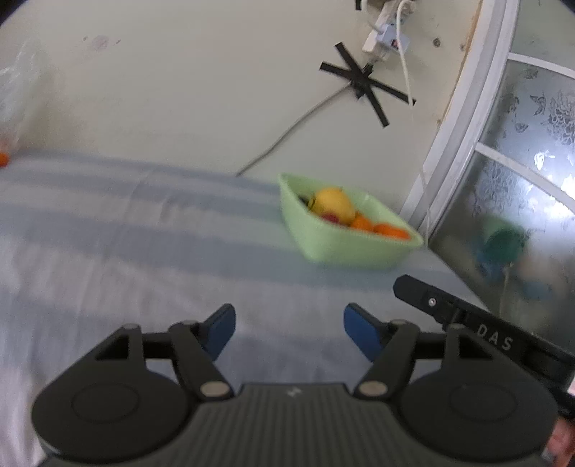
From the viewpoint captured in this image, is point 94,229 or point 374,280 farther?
point 374,280

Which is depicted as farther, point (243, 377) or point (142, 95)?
point (142, 95)

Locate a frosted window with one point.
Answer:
[523,159]

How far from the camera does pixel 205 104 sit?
1.323 ft

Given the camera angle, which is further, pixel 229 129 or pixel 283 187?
pixel 229 129

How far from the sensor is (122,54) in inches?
11.72

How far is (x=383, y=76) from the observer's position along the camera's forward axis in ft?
1.457

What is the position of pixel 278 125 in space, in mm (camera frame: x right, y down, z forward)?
(-28, -224, 462)

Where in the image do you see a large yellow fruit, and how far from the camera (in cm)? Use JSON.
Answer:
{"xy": [332, 205], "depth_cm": 33.2}

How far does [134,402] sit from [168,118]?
1.555 feet

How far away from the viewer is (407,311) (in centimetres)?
26.6

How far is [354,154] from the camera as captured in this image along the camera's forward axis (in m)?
0.535

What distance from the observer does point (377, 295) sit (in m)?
0.276

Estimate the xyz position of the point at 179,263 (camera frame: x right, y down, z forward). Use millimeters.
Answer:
(-100, 15, 220)

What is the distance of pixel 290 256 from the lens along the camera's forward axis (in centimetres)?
28.9

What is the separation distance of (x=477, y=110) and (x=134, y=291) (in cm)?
72.5

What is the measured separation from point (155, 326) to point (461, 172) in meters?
0.656

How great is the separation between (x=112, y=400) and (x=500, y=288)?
615mm

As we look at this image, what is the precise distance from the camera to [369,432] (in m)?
0.044

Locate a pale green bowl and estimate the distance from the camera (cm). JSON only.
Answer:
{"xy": [345, 248], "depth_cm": 27.6}
